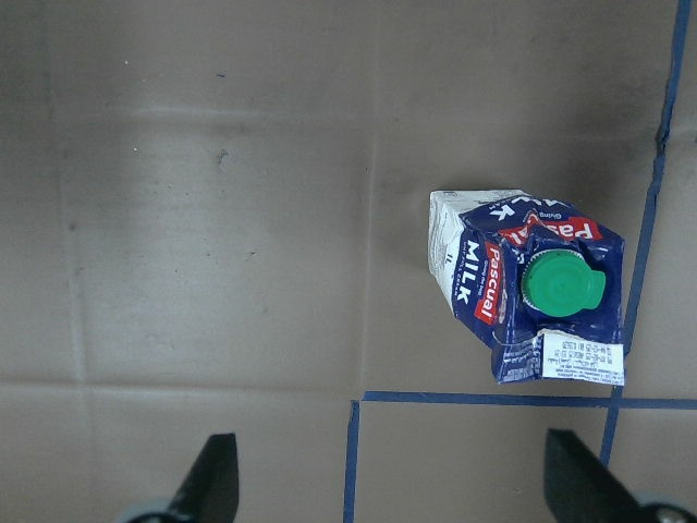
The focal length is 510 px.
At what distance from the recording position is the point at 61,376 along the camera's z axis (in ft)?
1.475

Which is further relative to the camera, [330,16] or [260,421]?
[260,421]

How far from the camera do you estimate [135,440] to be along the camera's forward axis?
0.466 m

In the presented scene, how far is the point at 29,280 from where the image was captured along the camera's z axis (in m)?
0.428

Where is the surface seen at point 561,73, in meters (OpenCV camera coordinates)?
(0.163, -0.145, 0.391)

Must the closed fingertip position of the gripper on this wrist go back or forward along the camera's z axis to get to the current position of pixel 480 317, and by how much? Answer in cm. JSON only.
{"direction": "forward", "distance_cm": 13.0}

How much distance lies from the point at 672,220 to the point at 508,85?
0.180 m

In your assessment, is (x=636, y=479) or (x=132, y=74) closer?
(x=132, y=74)

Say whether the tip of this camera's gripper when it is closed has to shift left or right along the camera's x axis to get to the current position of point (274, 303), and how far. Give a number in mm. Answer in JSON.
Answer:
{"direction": "left", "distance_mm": 77}

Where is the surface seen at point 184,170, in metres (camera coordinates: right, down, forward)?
(-0.133, -0.073, 0.407)

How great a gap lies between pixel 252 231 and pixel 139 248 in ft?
0.312

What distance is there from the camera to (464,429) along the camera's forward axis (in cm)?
46.5

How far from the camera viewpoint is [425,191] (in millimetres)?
412

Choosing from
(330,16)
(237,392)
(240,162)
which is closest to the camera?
(330,16)

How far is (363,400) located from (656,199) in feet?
0.986

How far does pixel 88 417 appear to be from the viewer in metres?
0.460

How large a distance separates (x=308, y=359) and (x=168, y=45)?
0.277 metres

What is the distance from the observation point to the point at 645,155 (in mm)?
407

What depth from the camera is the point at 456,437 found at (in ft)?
1.531

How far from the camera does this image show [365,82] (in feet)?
1.284

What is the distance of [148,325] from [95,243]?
81 mm

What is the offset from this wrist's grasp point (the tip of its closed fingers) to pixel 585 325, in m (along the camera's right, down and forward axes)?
(0.102, -0.027, 0.086)

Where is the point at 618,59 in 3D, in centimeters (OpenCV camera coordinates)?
(20.6, -15.6, 38.9)

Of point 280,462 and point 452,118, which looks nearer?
point 452,118

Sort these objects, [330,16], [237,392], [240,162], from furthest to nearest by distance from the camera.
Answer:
[237,392] > [240,162] > [330,16]

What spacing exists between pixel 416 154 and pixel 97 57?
257 mm

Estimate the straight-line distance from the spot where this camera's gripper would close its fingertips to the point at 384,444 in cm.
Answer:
32.8
